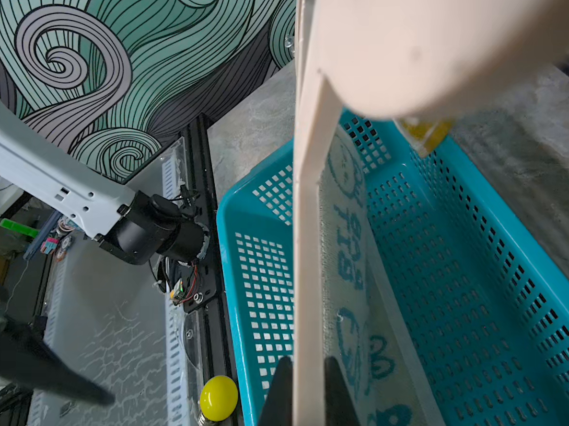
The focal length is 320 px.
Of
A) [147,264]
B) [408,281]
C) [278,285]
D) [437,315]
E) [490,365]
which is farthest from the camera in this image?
[147,264]

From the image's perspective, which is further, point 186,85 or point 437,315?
point 186,85

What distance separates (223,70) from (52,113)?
1.114 feet

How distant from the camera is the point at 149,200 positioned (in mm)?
460

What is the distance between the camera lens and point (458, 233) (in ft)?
1.10

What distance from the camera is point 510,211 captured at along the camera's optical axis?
228mm

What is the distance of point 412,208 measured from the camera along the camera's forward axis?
38.3 cm

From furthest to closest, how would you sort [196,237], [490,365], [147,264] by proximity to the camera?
[147,264] > [196,237] > [490,365]

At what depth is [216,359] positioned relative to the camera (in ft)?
1.52

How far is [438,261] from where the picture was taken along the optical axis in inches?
13.54

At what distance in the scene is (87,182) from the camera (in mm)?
415

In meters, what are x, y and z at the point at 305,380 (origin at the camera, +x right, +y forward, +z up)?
(0.005, 0.074, -0.035)

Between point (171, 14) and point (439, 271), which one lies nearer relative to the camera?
point (439, 271)

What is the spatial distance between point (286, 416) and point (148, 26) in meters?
0.66

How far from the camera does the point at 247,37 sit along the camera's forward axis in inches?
24.51

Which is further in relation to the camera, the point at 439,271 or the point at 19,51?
the point at 19,51

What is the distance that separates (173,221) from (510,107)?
1.513 feet

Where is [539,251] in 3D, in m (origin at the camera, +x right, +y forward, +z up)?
(0.172, 0.211, -0.024)

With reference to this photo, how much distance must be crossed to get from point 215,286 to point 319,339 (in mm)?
446

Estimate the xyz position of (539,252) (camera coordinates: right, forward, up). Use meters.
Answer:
(0.172, 0.211, -0.024)

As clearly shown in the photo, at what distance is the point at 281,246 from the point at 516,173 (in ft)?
0.96

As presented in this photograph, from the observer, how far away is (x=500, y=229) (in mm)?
230

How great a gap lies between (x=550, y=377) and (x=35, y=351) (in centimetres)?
34.6
